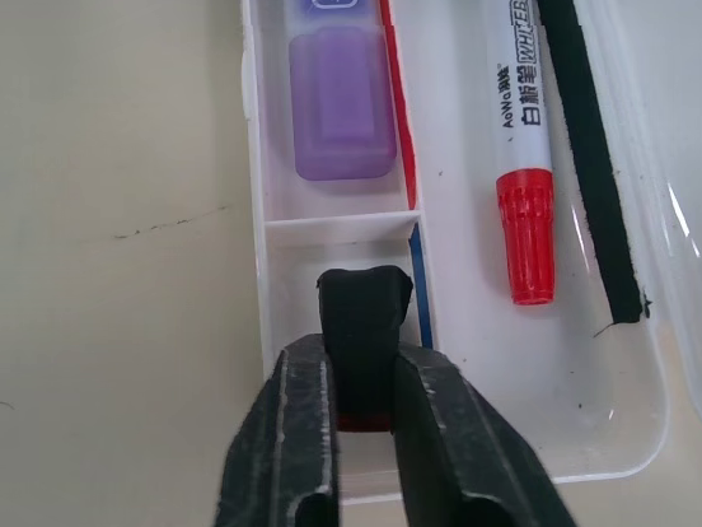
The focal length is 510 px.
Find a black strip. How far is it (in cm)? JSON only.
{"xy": [585, 161], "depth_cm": 12.4}
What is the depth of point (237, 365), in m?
0.121
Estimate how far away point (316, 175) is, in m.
0.123
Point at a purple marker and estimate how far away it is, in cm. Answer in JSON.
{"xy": [344, 101], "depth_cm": 12.1}
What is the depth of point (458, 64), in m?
0.137
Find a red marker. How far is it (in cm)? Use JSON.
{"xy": [527, 161], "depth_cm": 12.0}
